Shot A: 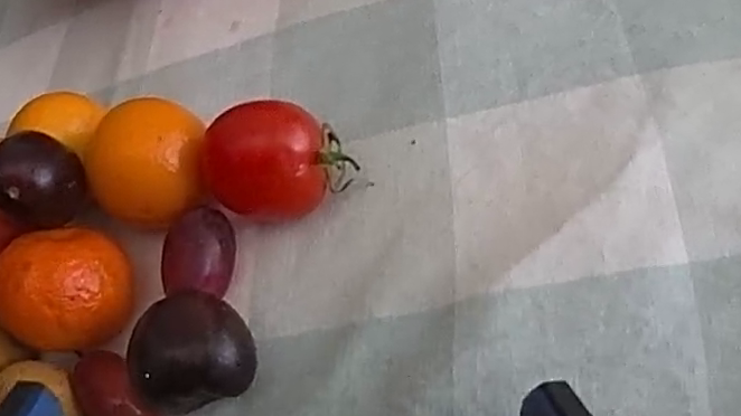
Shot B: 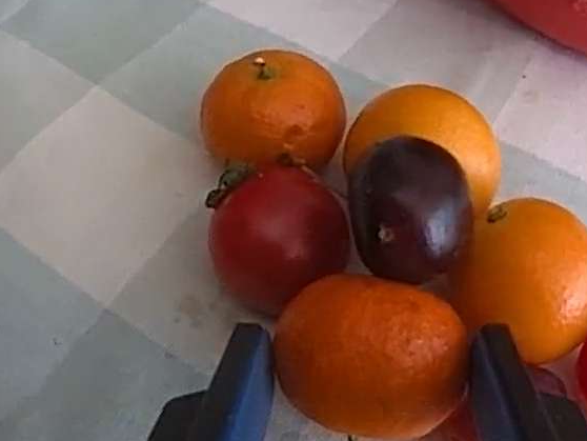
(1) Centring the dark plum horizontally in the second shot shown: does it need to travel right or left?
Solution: left
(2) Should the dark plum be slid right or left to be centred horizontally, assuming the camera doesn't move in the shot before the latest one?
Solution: right
